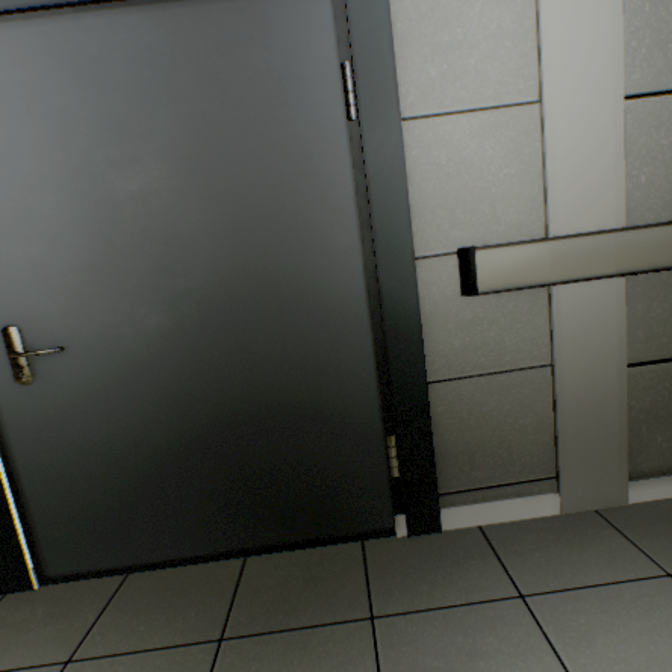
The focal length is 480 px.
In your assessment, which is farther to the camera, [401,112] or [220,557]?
[220,557]

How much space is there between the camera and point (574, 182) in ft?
6.00

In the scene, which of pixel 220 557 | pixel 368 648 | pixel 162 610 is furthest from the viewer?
pixel 220 557

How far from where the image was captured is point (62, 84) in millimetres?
1784

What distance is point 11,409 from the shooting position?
75.0 inches

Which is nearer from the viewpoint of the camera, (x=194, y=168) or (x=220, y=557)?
(x=194, y=168)

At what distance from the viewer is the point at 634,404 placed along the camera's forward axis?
6.41 feet

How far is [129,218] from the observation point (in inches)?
72.1

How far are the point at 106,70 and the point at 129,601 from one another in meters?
1.92

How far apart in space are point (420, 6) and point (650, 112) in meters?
0.92

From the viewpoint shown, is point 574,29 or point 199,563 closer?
point 574,29

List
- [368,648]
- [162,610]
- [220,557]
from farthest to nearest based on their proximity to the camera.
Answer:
[220,557]
[162,610]
[368,648]

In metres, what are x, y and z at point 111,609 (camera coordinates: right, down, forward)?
(-0.85, 1.04, 1.77)

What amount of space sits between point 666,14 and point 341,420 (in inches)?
73.9

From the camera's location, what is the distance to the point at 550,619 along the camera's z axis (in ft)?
4.55

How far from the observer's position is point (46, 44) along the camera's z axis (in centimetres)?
177

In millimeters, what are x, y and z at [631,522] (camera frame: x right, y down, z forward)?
(1186, 753, 1833)

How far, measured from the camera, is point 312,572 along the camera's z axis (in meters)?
1.81

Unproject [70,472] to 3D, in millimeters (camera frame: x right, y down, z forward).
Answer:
(-1062, 559, 1935)

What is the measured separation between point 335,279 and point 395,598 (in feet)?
3.83

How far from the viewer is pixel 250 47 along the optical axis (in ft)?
5.82

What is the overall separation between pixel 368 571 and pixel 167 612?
0.75m

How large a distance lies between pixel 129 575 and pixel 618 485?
210cm
